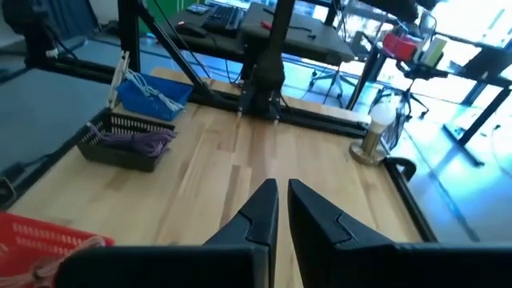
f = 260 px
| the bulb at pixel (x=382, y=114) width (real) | 5.4 centimetres |
